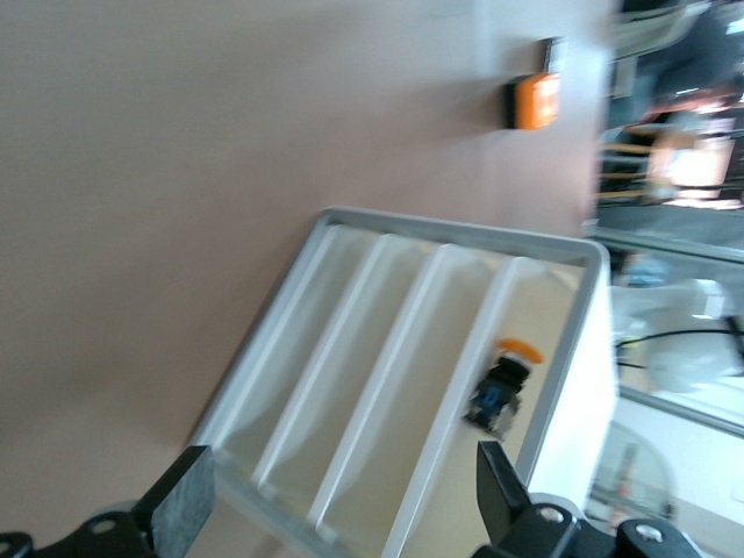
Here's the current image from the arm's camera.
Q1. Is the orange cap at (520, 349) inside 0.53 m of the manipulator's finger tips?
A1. yes

